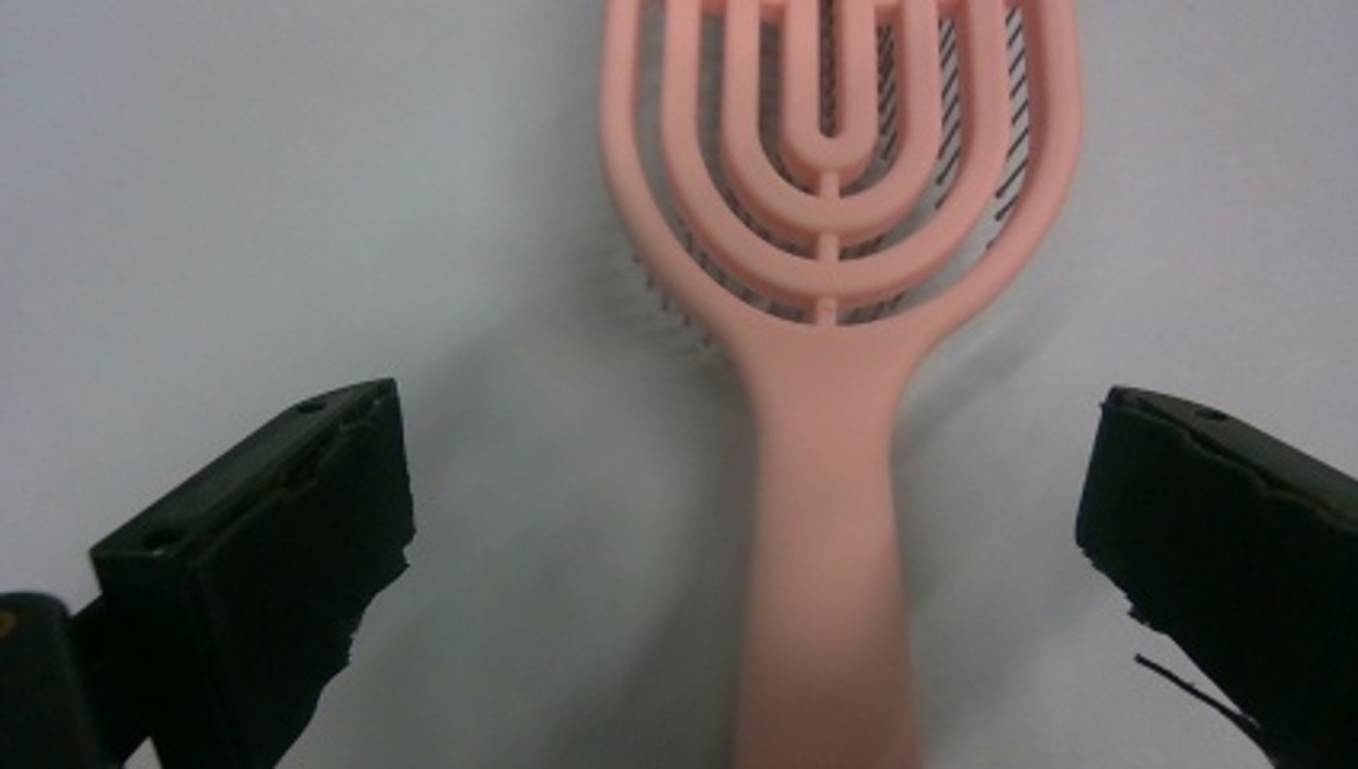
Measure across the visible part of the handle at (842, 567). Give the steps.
True size ≈ 2.0 cm
Edge pixels: (751, 567), (898, 567)
Size in pixels = 898 - 751 = 147 px
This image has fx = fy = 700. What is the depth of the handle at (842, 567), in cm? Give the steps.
Depth = focal length * true size / size in pixels = 700 * 2.0 / 147 = 9.5 cm
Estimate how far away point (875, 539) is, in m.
0.097
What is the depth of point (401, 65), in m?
0.152
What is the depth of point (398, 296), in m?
0.137
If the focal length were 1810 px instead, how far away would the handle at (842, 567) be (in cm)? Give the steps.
Depth = focal length * true size / size in pixels = 1810 * 2.0 / 147 = 24.6 cm
